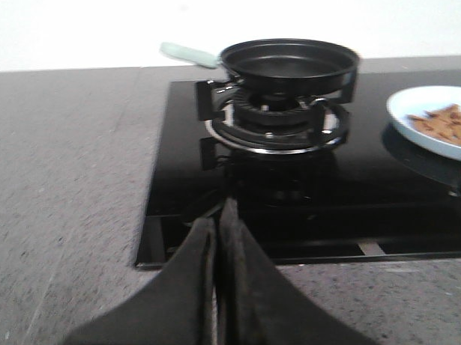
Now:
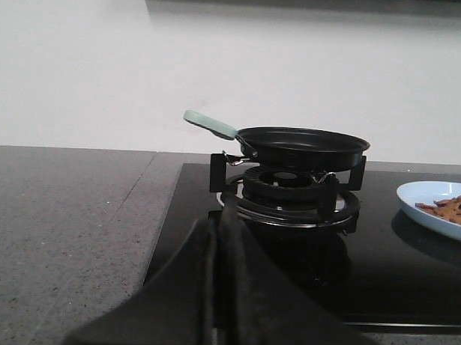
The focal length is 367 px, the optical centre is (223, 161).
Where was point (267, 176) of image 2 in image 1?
[257, 97]
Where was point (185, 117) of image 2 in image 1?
[162, 50]
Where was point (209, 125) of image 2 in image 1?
[189, 57]
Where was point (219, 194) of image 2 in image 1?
[208, 121]
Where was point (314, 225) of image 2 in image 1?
[303, 150]
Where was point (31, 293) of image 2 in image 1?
[39, 246]
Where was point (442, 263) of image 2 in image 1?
[424, 182]
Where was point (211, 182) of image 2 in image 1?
[199, 112]
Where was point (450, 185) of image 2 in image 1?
[443, 89]
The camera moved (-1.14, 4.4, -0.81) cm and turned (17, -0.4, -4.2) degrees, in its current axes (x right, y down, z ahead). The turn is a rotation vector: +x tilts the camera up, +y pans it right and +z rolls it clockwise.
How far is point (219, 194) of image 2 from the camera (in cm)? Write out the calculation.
Same point in image 1: (208, 121)
Lens distortion: small
Corrected for the turn = (208, 121) rotated by (-17, 0.4, 4.2) degrees = (209, 230)
Disparity in y = 230 - 194 = 36 px
Pixels from centre = 230 - 161 = 69 px
Depth = (focal length * move down - pixels from centre * move ahead) / disparity = (367 * 4.4 - 69 * (-0.81)) / 36 = (1614.8 - (-55.89)) / 36 = 1670.69 / 36 = 46.4 cm
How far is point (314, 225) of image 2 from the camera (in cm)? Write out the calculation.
Same point in image 1: (303, 150)
Lens distortion: small
Corrected for the turn = (303, 150) rotated by (-17, 0.4, 4.2) degrees = (305, 268)
Disparity in y = 268 - 225 = 43 px
Pixels from centre = 268 - 161 = 107 px
Depth = (focal length * move down - pixels from centre * move ahead) / disparity = (367 * 4.4 - 107 * (-0.81)) / 43 = (1614.8 - (-86.67)) / 43 = 1701.47 / 43 = 39.6 cm
